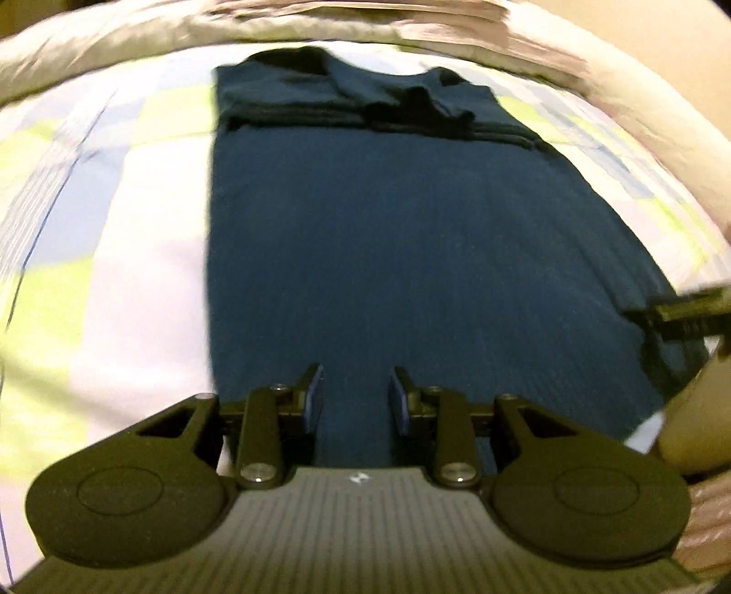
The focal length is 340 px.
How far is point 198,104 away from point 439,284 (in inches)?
14.32

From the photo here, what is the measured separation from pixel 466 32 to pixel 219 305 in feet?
3.15

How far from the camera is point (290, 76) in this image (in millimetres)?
380

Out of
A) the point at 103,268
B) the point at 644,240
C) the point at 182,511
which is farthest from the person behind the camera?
the point at 644,240

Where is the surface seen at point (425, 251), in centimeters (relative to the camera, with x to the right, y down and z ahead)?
(4.6, -2.8, 22.5)

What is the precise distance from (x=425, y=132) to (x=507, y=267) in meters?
0.21

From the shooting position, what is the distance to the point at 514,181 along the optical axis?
0.32 meters

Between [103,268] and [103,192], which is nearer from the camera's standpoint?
[103,268]

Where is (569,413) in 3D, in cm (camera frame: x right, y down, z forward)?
(12.9, 7.4, 16.5)

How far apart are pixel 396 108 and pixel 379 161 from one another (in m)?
0.12

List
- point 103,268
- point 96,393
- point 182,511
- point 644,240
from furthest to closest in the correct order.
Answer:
point 644,240 > point 103,268 > point 96,393 > point 182,511

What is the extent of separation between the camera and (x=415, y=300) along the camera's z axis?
0.647 ft

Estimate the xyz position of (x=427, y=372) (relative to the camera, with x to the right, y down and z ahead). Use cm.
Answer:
(3.6, 4.2, 16.9)

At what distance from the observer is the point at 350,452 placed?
0.14 m

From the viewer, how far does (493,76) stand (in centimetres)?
69.8

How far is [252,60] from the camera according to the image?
398mm

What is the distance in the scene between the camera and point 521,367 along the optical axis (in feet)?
0.59

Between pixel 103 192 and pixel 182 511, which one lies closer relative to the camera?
pixel 182 511

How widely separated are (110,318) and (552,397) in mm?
266

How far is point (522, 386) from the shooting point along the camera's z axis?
173 mm

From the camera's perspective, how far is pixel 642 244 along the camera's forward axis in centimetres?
30.8

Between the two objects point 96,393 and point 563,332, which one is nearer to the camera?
point 96,393

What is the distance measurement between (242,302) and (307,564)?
6.02 inches
